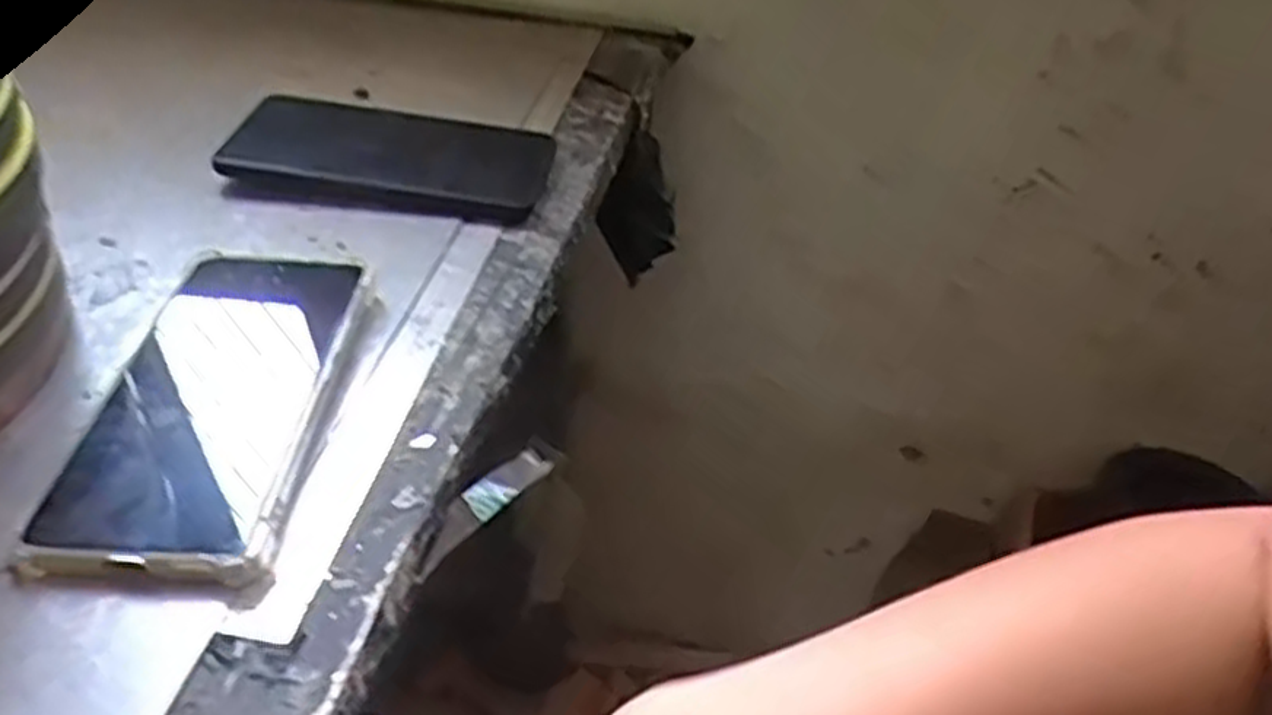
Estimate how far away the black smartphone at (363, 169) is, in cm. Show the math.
Edges: (229, 137), (547, 183)
Physical size across the view ≈ 17.2 cm
Apparent size = √((547 − 229)² + (183 − 137)²) = 321 px
Focal length ≈ 1000 px
Distance = focal length × physical size / apparent size = 1000 × 17.2 / 321 = 53.6 cm
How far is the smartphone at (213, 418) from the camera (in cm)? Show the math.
Edges: (12, 566), (366, 268)
Physical size across the view ≈ 17.5 cm
Apparent size = √((366 − 12)² + (566 − 268)²) = 463 px
Distance = focal length × physical size / apparent size = 1000 × 17.5 / 463 = 37.8 cm
